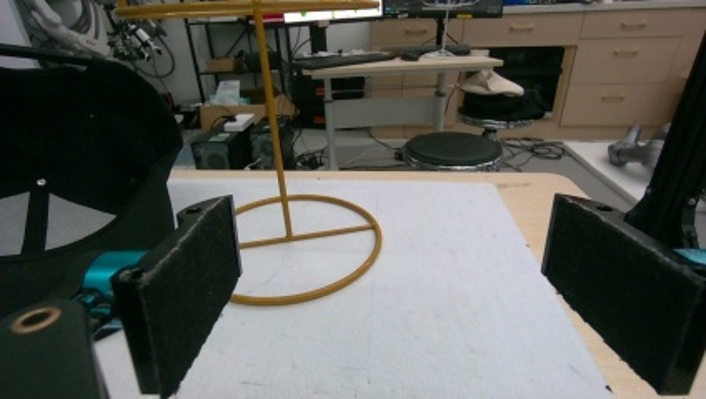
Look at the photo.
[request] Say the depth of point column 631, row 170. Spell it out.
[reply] one hundred ninety-four centimetres
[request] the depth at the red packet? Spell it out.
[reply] red packet not found
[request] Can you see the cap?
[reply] yes
